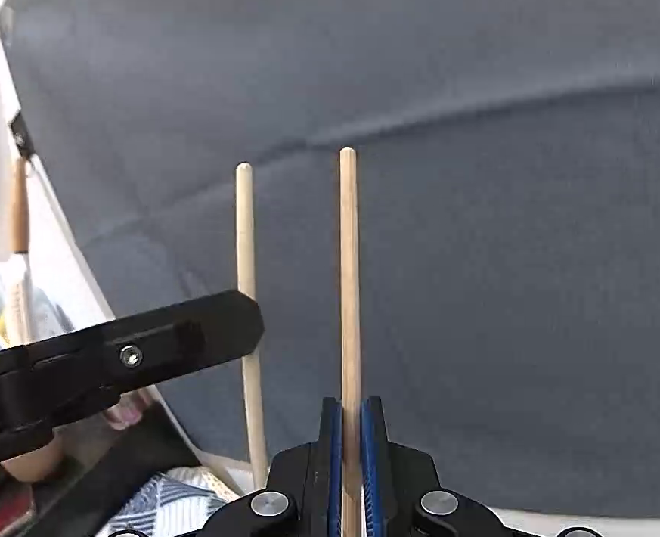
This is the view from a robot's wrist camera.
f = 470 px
(1) If I'm looking through this camera, how far away is the point at x=605, y=424 in cm? Round it.
Solution: 24
(2) Give the 3D distance separating the point at x=640, y=183 and the point at x=44, y=278. (in cm) Round it.
Solution: 73
(3) what depth is the point at x=486, y=299 at
(in cm) Round it.
Solution: 25
